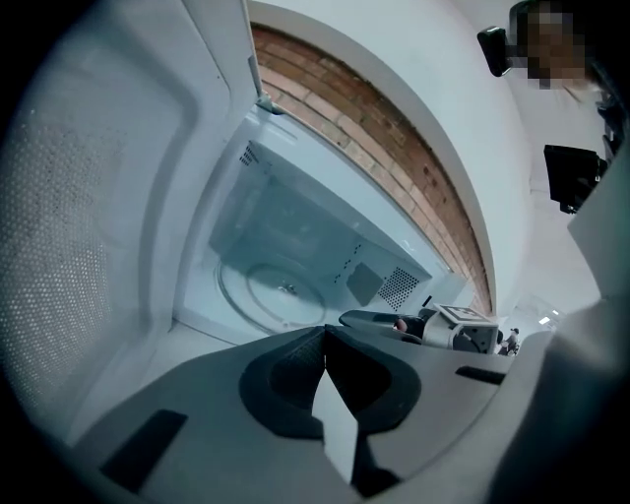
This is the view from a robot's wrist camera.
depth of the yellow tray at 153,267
This photo doesn't show any yellow tray.

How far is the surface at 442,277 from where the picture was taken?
about 0.194 meters

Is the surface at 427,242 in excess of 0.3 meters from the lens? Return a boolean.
false

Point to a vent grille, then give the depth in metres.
398,288, 0.243 meters

